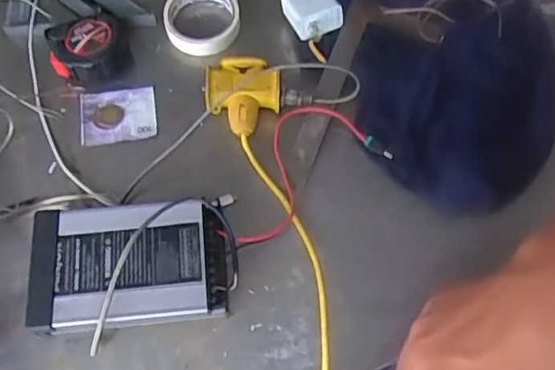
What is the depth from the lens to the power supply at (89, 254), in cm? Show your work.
Opposite edges: (29, 274), (232, 259)
Physical size across the line of sight ≈ 19.5 cm
Apparent size = √((232 - 29)² + (274 - 259)²) = 204 px
Focal length ≈ 580 px
Depth = focal length × physical size / apparent size = 580 × 19.5 / 204 = 55.4 cm
